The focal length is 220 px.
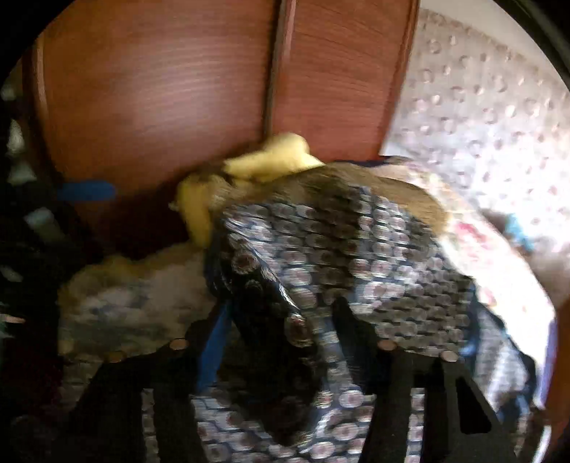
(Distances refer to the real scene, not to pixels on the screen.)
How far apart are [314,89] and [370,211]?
0.643m

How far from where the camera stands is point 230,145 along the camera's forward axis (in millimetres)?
672

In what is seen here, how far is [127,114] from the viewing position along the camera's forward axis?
0.417 meters

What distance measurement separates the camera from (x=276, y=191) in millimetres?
235

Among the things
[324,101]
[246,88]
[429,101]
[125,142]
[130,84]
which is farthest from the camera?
[429,101]

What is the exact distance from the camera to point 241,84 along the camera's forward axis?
54.8 cm

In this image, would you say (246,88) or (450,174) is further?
(450,174)

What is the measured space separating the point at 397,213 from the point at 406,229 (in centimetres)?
2.0

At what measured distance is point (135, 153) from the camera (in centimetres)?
49.9

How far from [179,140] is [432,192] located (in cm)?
111.1

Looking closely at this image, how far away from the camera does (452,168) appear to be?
142.0cm

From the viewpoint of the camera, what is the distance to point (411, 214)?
0.245 metres

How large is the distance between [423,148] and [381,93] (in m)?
1.075

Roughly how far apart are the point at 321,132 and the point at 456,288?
2.466ft

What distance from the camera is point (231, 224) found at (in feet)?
0.607

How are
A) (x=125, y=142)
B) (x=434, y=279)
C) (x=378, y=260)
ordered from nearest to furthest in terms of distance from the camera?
(x=378, y=260), (x=434, y=279), (x=125, y=142)

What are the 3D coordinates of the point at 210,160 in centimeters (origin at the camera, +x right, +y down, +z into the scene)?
(-23.6, -22.6, 66.7)

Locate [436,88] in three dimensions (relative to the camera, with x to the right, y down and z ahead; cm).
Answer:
(122.8, -118.9, 124.3)

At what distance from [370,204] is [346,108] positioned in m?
0.757

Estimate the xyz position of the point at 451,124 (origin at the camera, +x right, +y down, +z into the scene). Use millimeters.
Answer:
(1319, -878, 1283)

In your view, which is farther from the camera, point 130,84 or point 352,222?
point 130,84

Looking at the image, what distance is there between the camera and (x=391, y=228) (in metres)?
0.210

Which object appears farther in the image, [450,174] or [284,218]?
[450,174]
